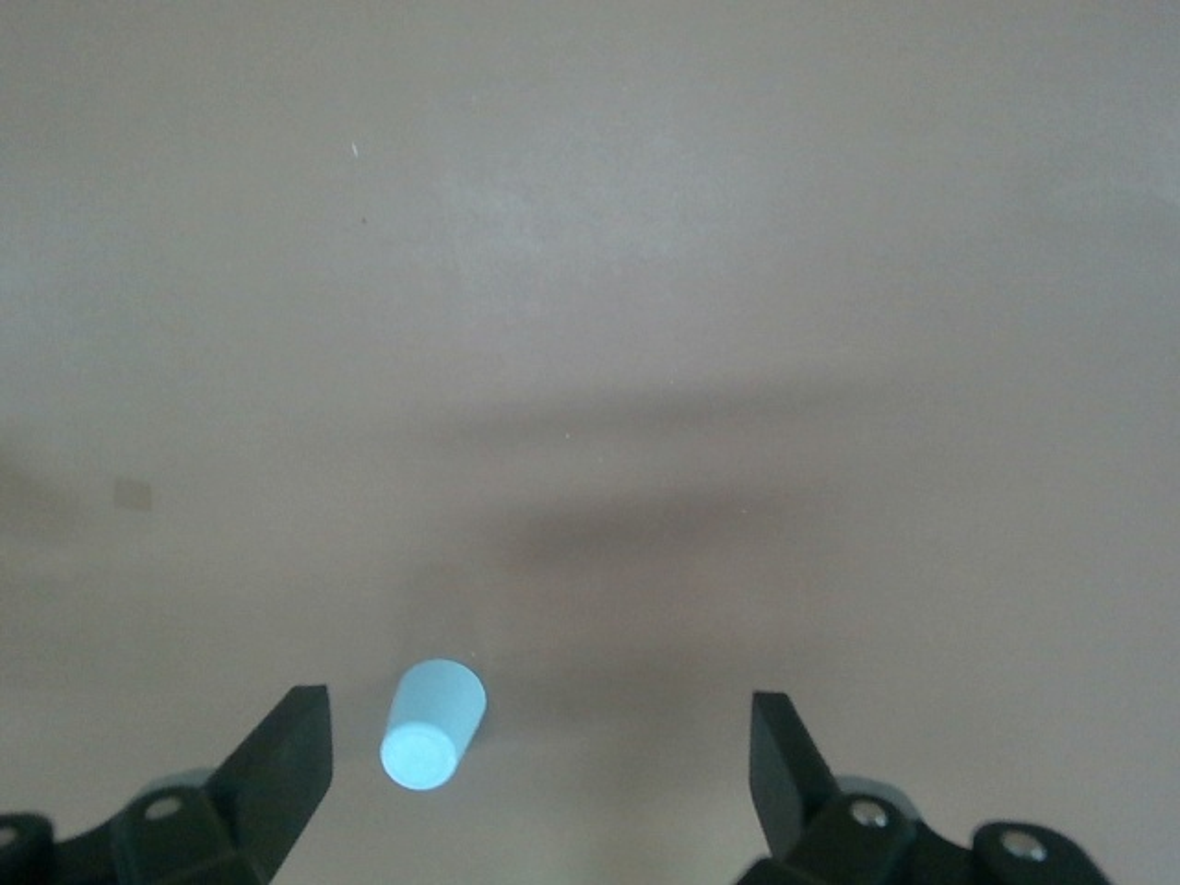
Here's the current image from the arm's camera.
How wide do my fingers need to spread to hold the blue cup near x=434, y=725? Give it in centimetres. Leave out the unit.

6.8

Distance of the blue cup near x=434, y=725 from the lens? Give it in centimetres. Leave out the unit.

52.1

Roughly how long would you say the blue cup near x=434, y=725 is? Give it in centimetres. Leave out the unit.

10.3

